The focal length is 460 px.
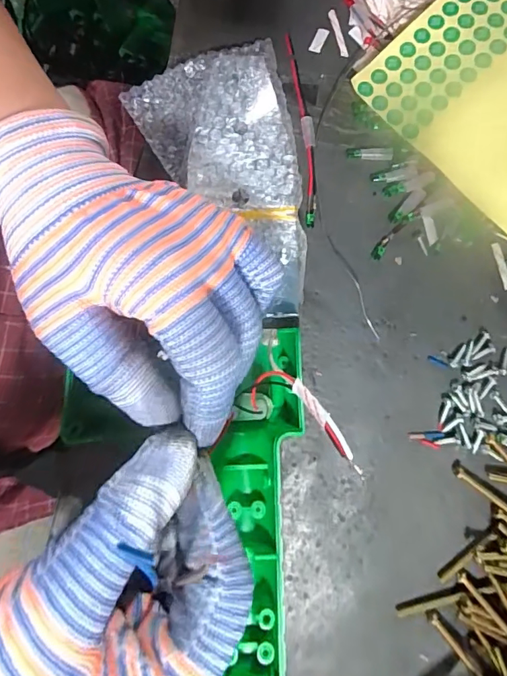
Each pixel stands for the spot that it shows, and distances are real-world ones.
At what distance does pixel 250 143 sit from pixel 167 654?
0.205 m

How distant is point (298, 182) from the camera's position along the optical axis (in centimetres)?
23.8

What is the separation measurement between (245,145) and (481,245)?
150mm

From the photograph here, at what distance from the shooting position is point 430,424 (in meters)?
0.277

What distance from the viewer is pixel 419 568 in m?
0.291

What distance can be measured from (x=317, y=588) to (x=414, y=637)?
55mm

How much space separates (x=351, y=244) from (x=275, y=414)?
0.101 meters

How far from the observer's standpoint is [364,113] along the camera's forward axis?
0.811 ft

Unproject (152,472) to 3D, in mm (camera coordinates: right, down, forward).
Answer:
(-34, 39, 184)

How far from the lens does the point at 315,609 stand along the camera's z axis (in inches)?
11.50

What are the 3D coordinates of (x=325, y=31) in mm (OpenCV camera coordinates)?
(46, -192, 241)

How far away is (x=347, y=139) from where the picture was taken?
0.252 meters

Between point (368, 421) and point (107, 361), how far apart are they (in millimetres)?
155

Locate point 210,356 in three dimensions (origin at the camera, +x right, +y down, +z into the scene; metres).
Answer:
(-0.014, 0.002, 0.167)

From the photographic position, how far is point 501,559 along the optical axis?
10.99 inches

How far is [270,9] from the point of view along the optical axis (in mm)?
244

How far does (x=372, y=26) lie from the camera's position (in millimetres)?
235

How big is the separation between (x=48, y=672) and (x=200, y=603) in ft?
0.143

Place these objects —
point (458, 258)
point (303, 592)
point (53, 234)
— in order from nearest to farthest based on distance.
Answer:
point (53, 234), point (458, 258), point (303, 592)

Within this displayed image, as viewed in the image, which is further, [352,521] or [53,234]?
[352,521]

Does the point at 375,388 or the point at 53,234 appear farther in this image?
the point at 375,388

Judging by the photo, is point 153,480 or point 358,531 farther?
point 358,531

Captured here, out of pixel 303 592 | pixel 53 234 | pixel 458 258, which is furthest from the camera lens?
pixel 303 592
